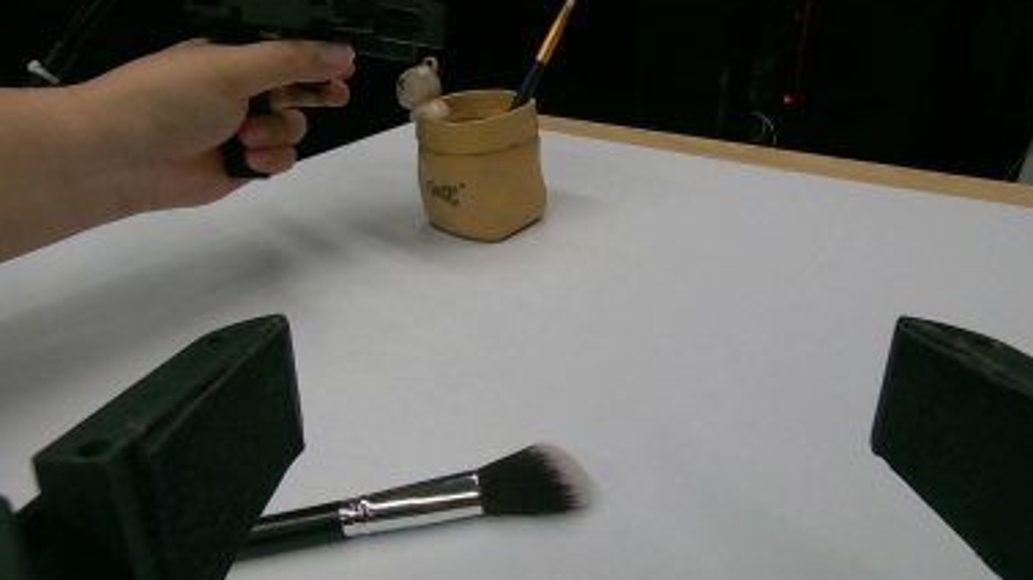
Tell me the width of the cup at pixel 482,181 in the real world. [cm] Answer: 7.5
Of the cup at pixel 482,181 and the makeup brush at pixel 531,482, which lies nearer to the camera? Answer: makeup brush
